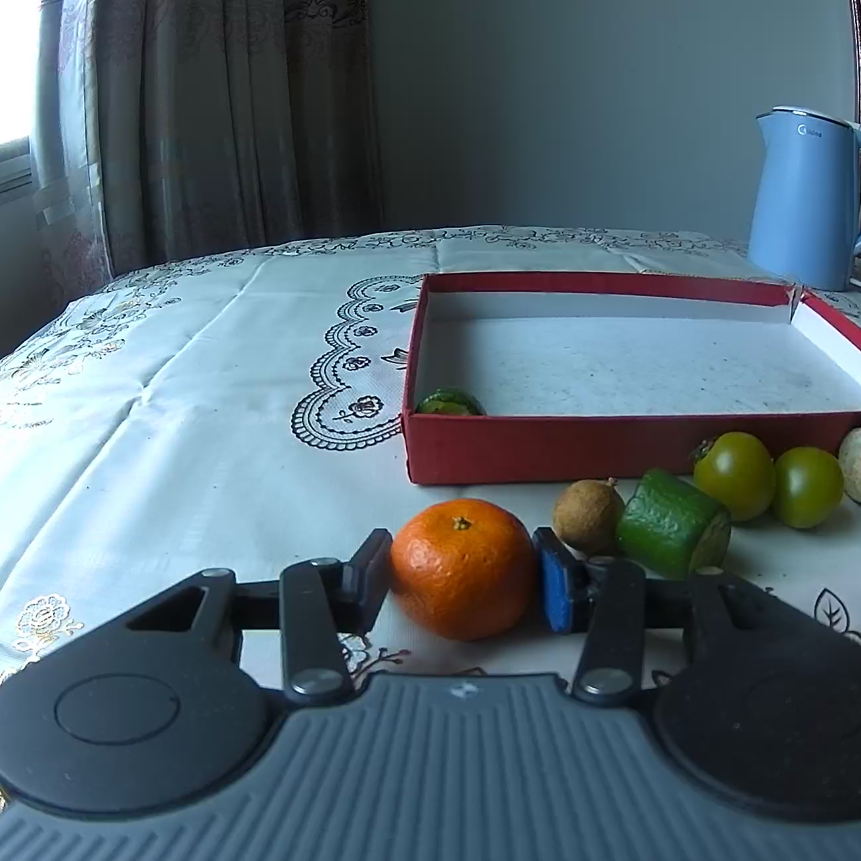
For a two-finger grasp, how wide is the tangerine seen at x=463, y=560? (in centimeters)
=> 4.0 cm.
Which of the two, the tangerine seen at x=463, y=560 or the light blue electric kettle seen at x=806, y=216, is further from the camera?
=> The light blue electric kettle.
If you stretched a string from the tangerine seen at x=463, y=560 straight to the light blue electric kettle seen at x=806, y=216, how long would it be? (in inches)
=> 23.9 in.
